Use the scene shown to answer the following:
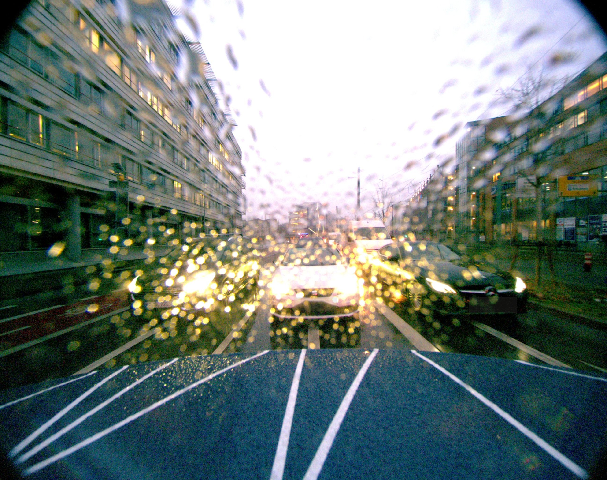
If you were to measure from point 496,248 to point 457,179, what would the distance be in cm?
5374

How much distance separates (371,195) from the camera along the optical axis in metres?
17.2

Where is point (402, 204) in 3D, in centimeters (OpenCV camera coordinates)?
(1298, -500, 2829)

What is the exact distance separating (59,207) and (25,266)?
3456 millimetres

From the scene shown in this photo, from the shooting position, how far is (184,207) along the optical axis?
21923 millimetres

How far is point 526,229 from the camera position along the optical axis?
3851cm

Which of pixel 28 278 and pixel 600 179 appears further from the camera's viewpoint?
pixel 600 179

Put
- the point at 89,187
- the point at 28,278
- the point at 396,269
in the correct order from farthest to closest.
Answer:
the point at 89,187 > the point at 28,278 > the point at 396,269

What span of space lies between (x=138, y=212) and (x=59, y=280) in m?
9.19

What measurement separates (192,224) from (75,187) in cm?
1467

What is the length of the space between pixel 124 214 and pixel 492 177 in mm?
64834

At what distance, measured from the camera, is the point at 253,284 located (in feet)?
24.3

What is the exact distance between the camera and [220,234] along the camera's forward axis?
115 ft

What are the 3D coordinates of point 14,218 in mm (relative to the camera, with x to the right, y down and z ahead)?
(-13308, -1102, 9762)

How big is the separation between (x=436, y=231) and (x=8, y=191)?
86.4 metres

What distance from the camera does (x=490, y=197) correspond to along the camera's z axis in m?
48.8

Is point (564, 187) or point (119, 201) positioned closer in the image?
point (119, 201)

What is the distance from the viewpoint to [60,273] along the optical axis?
10589 mm

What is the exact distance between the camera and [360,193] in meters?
24.4

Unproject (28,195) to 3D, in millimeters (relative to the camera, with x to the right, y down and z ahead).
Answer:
(-13171, -2245, 10155)

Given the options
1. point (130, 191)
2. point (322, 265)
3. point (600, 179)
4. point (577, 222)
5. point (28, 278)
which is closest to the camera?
point (322, 265)

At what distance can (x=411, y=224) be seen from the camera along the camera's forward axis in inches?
1536

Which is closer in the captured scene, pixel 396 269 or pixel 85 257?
pixel 396 269
